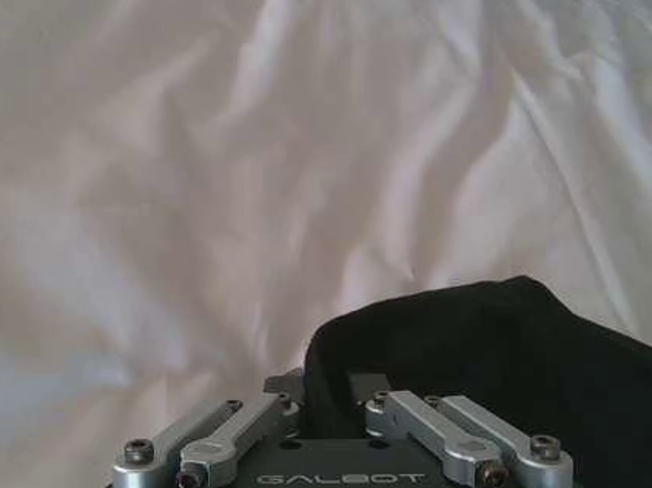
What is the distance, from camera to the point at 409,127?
402mm

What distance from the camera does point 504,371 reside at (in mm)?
254

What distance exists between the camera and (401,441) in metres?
0.16

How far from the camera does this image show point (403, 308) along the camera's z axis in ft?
0.85

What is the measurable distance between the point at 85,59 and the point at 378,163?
0.17m

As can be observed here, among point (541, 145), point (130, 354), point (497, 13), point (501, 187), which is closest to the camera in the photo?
point (130, 354)

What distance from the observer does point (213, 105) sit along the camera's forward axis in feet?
1.09

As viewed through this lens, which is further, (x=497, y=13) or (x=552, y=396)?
(x=497, y=13)

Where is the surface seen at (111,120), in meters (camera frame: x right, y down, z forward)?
(-0.102, -0.059, 0.285)

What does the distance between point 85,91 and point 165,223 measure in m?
0.09

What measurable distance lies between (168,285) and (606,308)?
222 millimetres

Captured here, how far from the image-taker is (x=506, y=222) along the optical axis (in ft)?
1.15

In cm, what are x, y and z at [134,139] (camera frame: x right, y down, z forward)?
(-9.1, -5.0, 28.4)

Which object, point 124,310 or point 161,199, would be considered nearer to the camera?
point 124,310

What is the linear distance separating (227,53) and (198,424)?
10.90 inches

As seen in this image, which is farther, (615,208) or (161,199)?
(615,208)

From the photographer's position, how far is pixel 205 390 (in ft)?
0.67

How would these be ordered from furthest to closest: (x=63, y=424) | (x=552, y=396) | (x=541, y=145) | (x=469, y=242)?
(x=541, y=145) → (x=469, y=242) → (x=552, y=396) → (x=63, y=424)

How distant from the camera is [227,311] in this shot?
0.772 feet

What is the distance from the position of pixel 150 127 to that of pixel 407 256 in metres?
0.14

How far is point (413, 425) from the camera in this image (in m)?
0.16

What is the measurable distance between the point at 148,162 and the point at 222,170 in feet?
0.12

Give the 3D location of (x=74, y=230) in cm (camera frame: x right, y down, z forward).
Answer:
(-9.7, -0.5, 23.0)
